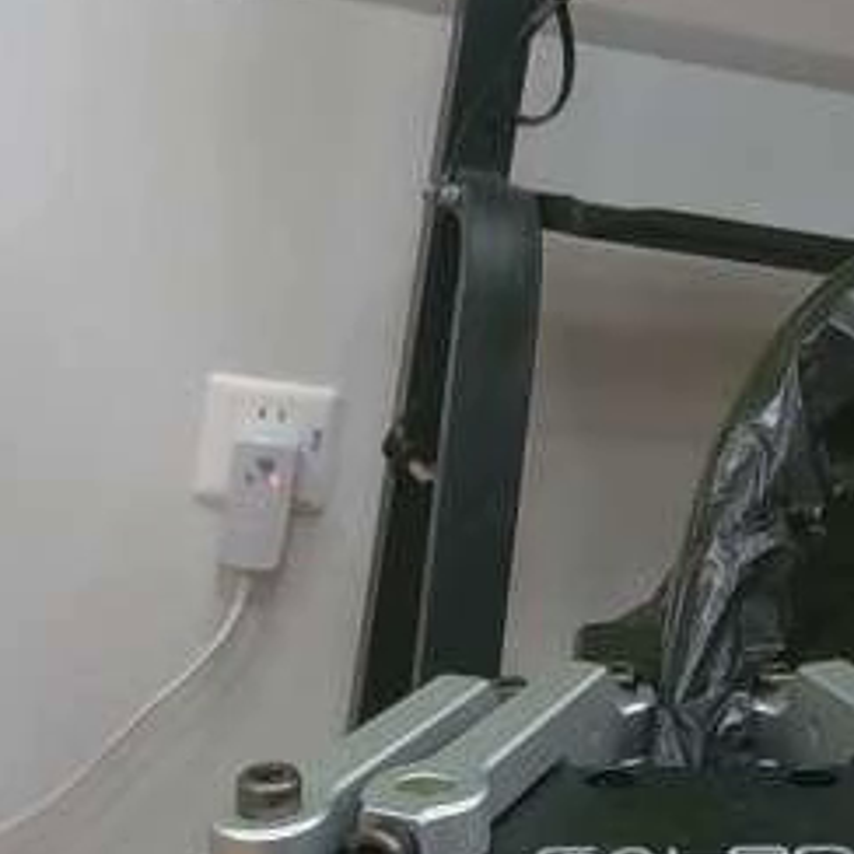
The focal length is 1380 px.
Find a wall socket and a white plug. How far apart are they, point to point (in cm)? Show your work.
Wall socket: pixel (236, 400), depth ~ 91.6 cm
White plug: pixel (260, 495), depth ~ 89.8 cm
Offset across the image ~ 6.4 cm
Depth offset = 91.6 - 89.8 = 1.8 cm
Straight-line distance = sqrt(offset across the image**2 + depth offset**2) = sqrt(6.4**2 + 1.8**2) = 6.6 cm
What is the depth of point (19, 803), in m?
0.92
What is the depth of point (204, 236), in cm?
90.2
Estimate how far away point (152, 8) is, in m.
0.88
